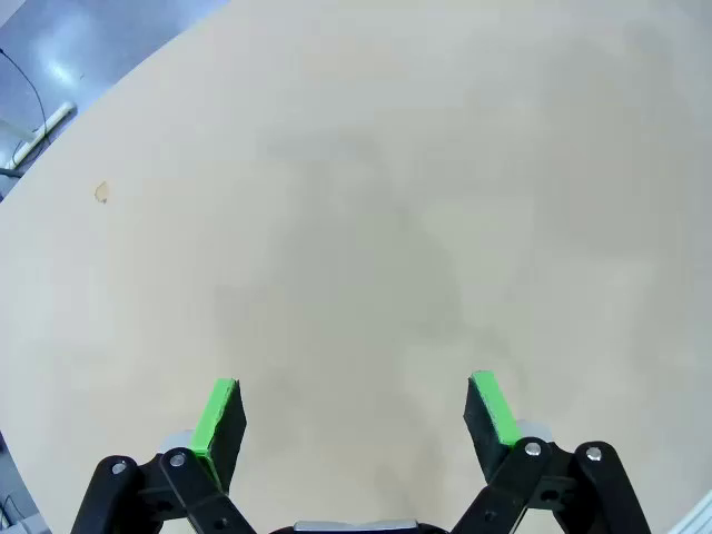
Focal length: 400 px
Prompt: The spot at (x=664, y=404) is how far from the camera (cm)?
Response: 22.2 centimeters

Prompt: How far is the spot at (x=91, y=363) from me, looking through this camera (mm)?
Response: 273 millimeters

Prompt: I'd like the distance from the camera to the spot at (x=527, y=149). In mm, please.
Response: 254 millimeters

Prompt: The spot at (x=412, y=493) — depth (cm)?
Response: 23.7 centimeters

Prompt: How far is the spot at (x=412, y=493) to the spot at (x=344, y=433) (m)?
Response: 0.061 meters

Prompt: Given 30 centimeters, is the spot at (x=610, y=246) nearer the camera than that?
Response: Yes

